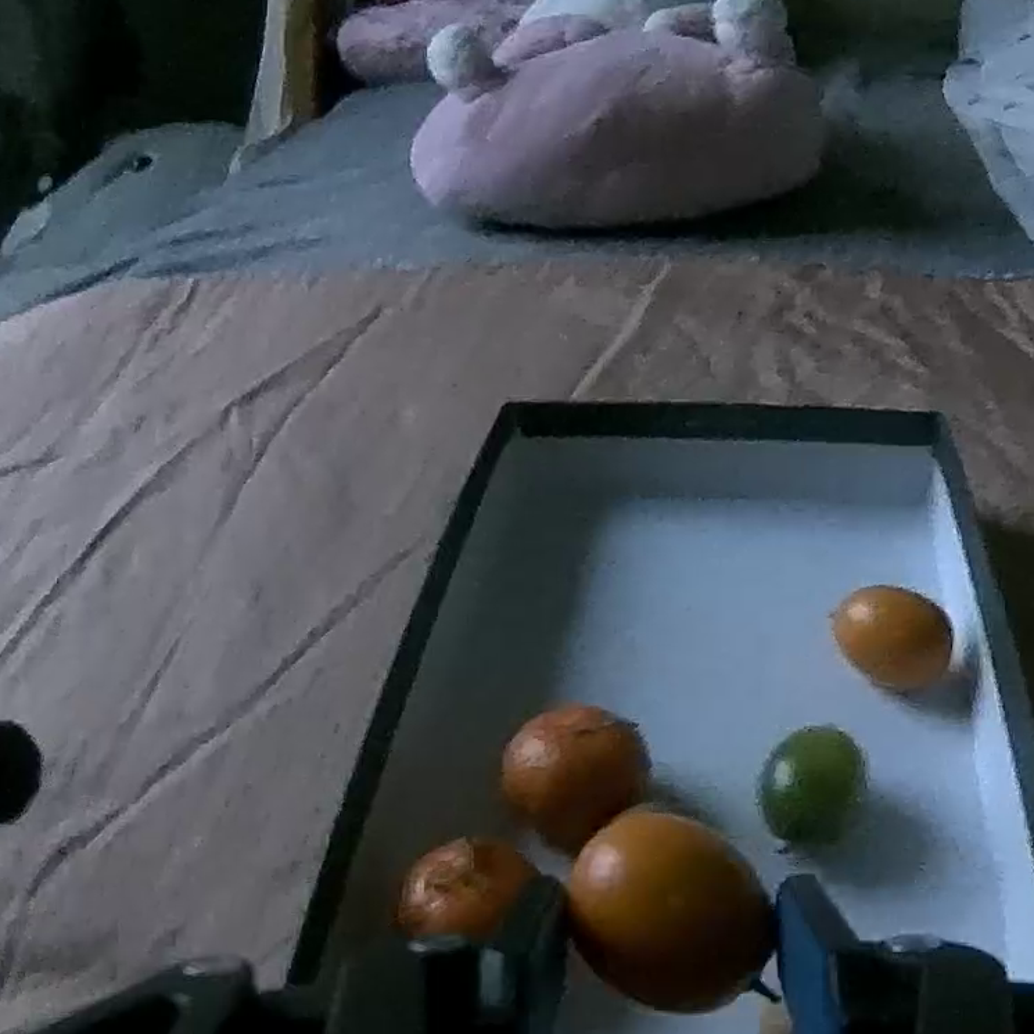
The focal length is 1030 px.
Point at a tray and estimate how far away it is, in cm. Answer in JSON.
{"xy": [652, 562], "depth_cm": 37.9}
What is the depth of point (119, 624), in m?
0.363
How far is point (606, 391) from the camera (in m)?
0.476
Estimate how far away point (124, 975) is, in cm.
24.8
